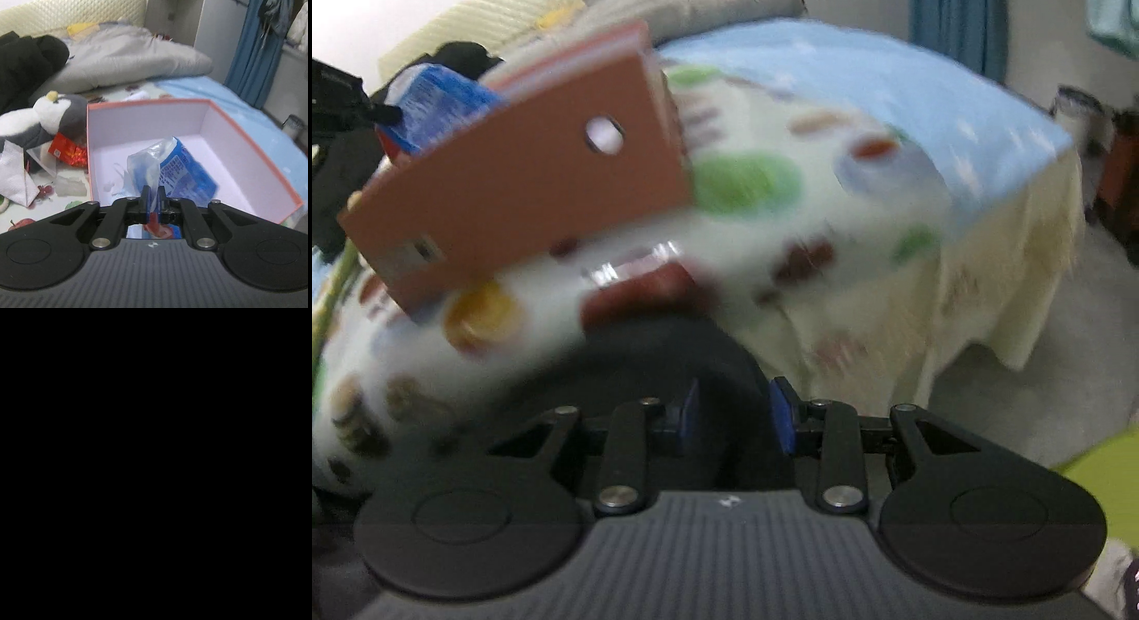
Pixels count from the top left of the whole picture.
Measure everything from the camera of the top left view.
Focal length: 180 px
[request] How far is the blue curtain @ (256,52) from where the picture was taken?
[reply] That's 1596 mm.
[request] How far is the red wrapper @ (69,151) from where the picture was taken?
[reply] That's 361 mm.
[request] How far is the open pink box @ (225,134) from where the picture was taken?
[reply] That's 393 mm.
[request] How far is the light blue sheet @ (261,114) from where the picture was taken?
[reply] That's 675 mm.
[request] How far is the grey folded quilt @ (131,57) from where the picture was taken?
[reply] That's 613 mm.
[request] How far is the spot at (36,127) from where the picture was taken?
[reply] That's 325 mm.
